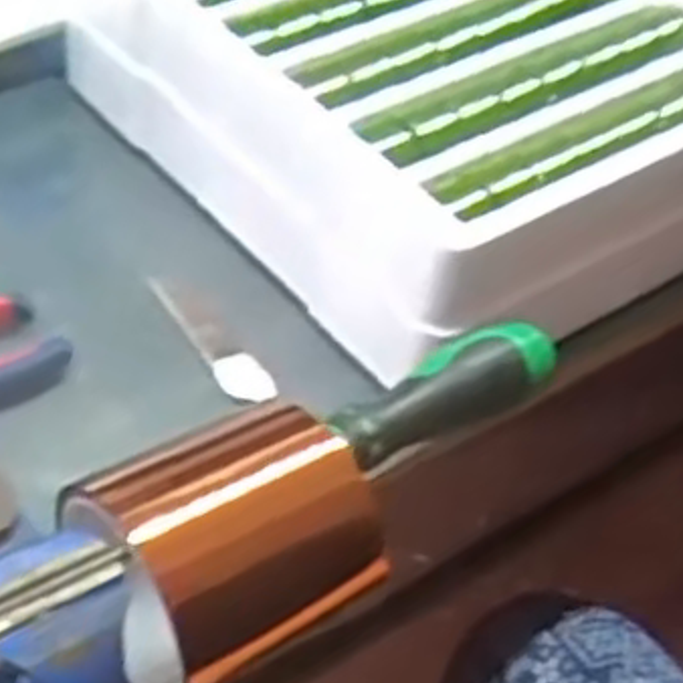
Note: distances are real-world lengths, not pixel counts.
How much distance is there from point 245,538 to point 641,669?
0.33 metres

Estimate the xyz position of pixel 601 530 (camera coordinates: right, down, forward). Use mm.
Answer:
(257, 189, 1256)

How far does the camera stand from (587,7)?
0.65 metres

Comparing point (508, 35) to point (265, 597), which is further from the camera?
point (508, 35)

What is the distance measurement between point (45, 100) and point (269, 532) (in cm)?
36.6

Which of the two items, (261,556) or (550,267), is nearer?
(261,556)

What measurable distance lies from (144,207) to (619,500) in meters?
0.70

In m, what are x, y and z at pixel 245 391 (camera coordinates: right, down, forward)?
(-0.045, 0.023, 0.573)

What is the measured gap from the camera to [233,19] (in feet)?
1.98

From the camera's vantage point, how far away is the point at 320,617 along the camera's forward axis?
42.9 centimetres

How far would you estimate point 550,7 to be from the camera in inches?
25.57

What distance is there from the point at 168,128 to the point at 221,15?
0.246 feet

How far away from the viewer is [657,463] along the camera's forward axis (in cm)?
125.0

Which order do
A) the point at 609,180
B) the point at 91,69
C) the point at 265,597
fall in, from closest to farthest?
the point at 265,597 → the point at 609,180 → the point at 91,69

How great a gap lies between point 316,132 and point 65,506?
0.22m

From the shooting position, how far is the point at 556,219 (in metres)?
0.53

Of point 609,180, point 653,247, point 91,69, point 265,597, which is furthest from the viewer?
point 91,69

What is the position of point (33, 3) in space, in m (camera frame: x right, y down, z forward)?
(-0.179, -0.196, 0.723)

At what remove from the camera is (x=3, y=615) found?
372 mm

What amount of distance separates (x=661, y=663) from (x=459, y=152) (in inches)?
12.46

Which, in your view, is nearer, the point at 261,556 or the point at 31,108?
the point at 261,556

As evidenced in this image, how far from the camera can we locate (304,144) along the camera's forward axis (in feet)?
1.87

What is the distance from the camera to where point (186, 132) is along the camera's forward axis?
0.64 m
